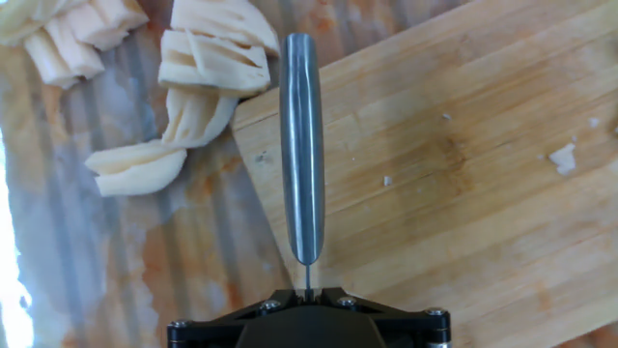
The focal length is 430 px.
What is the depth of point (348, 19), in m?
0.33
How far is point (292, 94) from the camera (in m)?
0.16
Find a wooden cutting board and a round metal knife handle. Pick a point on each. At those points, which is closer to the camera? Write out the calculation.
Wooden cutting board: at (481, 240), depth: about 30.0 cm
Round metal knife handle: at (299, 90), depth: about 15.9 cm
Comparison: 15.9 < 30.0
Closer to the camera: round metal knife handle
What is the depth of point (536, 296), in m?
0.30
